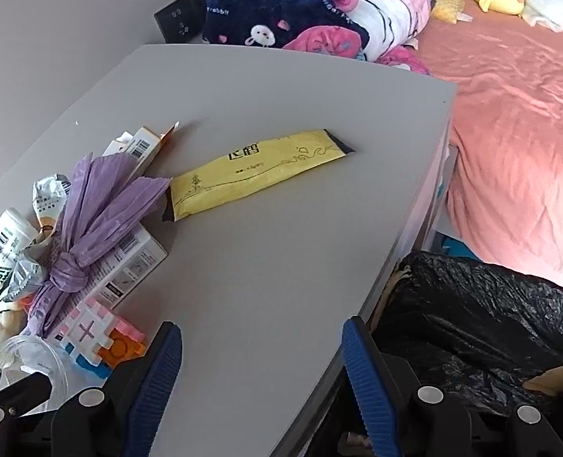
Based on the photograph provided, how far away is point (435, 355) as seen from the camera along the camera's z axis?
38.3cm

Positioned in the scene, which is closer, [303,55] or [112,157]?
[112,157]

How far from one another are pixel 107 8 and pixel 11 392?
0.558m

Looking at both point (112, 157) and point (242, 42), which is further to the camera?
point (242, 42)

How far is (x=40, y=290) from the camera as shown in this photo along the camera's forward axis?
0.202 meters

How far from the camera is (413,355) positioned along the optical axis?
15.22 inches

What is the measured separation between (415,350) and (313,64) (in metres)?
0.350

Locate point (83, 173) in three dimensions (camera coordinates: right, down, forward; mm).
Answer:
(-161, -47, 256)

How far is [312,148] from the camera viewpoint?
263mm

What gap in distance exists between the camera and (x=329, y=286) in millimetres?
218

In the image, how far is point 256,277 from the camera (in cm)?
23.1

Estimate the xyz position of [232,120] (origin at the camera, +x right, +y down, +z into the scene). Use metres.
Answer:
(-0.047, -0.105, 0.330)

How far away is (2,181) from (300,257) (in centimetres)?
44.2

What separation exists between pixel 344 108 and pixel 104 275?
24.7 cm

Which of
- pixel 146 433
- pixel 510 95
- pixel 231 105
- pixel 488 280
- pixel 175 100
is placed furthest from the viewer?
pixel 510 95

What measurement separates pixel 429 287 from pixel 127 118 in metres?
0.383

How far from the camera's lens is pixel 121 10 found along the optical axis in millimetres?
449

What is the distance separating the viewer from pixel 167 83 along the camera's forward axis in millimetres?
406

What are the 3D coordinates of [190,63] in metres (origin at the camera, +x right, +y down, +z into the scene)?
(-0.118, -0.221, 0.424)

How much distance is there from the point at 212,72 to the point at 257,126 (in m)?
0.137

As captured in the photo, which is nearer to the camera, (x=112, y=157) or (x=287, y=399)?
(x=287, y=399)

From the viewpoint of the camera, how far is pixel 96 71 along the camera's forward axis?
465mm

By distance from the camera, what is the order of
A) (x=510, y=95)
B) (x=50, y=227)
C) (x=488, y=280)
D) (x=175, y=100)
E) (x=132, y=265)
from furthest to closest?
(x=510, y=95) → (x=175, y=100) → (x=488, y=280) → (x=50, y=227) → (x=132, y=265)
